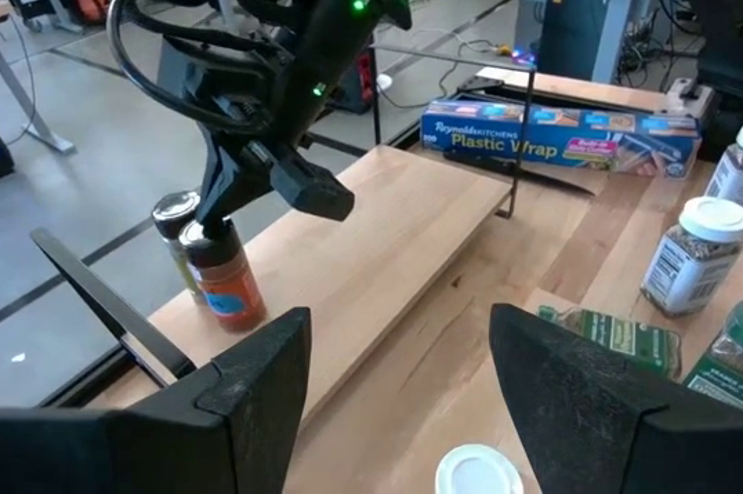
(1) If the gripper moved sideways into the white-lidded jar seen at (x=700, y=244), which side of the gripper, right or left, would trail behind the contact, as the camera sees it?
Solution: left
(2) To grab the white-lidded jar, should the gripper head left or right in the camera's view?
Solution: right
